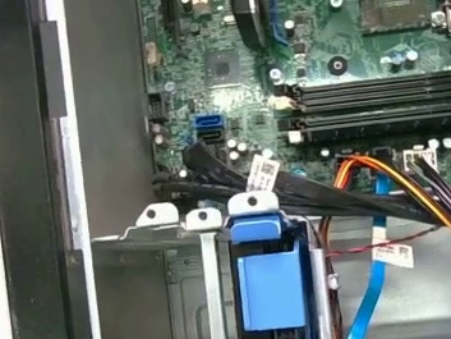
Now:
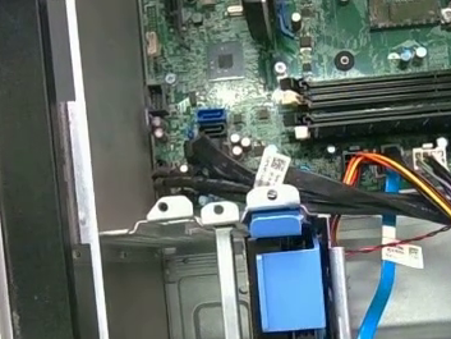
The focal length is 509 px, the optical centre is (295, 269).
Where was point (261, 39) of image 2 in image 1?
[255, 46]
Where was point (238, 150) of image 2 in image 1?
[235, 155]
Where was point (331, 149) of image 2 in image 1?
[325, 152]
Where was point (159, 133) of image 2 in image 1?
[159, 140]
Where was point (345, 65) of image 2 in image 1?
[338, 70]
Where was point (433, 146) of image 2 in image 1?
[424, 147]
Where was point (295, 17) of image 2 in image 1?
[289, 24]
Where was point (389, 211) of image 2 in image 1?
[377, 213]
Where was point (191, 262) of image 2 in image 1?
[192, 264]
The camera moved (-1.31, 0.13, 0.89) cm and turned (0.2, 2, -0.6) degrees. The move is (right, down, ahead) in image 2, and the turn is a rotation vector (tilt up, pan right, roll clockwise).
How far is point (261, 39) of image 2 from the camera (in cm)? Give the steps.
Same point in image 1: (255, 46)
Lens distortion: small
Without the rotation = (255, 46) rotated by (-0.2, -2, 0.6) degrees = (239, 47)
Parallax in x = 239 − 261 = -22 px
Pixels from centre = 239 − 295 = -56 px
Depth = (focal length × move right − pixels from centre × move ahead) ÷ parallax = (509 × (-1.31) − (-56) × 0.89) ÷ (-22) = (-666.79 − (-49.84)) ÷ (-22) = -616.95 ÷ (-22) = 28.0 cm
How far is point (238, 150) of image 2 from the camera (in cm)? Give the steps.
Same point in image 1: (235, 155)
Lens distortion: small
Without the rotation = (235, 155) rotated by (-0.2, -2, 0.6) degrees = (218, 156)
Parallax in x = 218 − 238 = -20 px
Pixels from centre = 218 − 295 = -77 px
Depth = (focal length × move right − pixels from centre × move ahead) ÷ parallax = (509 × (-1.31) − (-77) × 0.89) ÷ (-20) = (-666.79 − (-68.53)) ÷ (-20) = -598.26 ÷ (-20) = 29.9 cm
